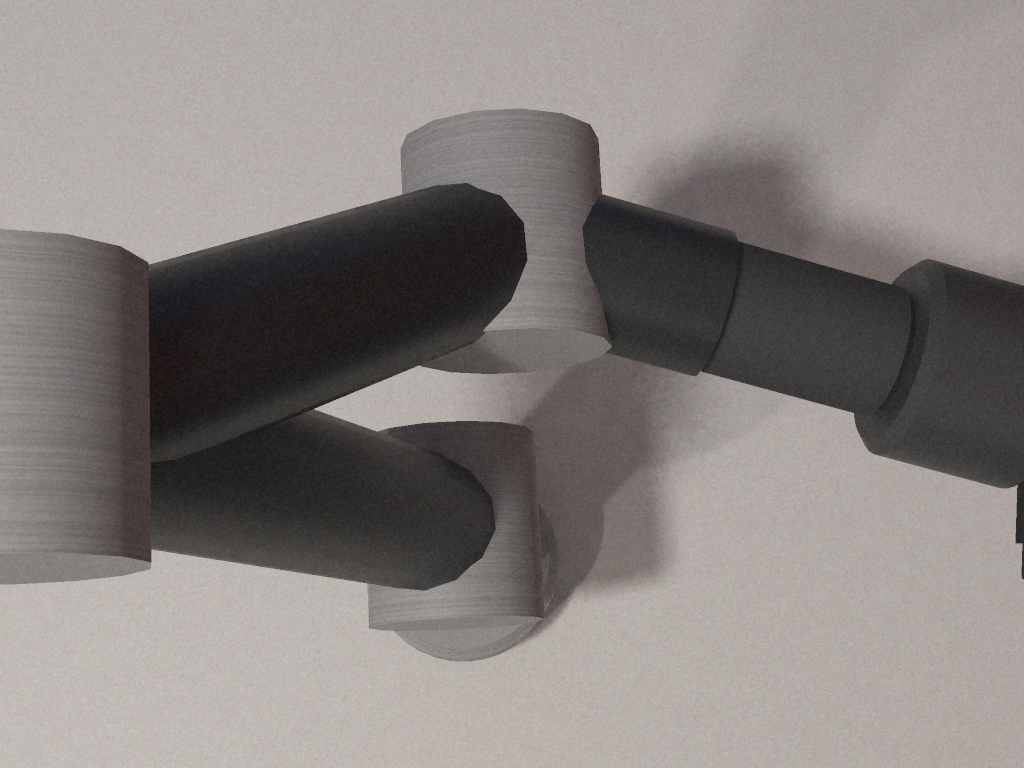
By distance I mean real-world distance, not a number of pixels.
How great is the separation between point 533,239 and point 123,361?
6.80 inches

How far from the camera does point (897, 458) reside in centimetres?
56.5

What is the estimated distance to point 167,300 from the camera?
0.41 m

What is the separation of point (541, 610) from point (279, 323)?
229mm

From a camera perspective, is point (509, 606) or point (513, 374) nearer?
point (509, 606)

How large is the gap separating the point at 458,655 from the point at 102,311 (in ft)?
1.28

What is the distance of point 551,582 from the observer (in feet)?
2.44

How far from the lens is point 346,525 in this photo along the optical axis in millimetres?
504

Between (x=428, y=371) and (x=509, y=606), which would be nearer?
(x=509, y=606)

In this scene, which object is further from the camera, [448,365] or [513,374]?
[513,374]

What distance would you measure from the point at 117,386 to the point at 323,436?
122 mm

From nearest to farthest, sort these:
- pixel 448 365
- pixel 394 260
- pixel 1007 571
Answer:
1. pixel 394 260
2. pixel 448 365
3. pixel 1007 571

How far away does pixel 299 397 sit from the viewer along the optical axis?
1.460ft

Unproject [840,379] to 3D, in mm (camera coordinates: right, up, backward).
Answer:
(104, 1, -550)

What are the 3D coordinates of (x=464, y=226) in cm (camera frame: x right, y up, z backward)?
(-1.4, 4.6, -50.2)

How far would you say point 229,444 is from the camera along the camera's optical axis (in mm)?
437

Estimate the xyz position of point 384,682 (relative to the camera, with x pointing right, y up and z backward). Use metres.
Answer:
(-0.057, -0.132, -0.768)

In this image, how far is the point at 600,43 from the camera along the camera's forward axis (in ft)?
2.72

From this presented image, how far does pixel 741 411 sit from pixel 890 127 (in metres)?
0.16

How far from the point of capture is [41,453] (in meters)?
0.36

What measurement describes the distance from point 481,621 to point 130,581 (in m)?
0.22

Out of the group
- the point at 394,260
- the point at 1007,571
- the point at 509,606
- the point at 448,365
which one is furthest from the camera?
the point at 1007,571

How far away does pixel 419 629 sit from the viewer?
0.65 meters
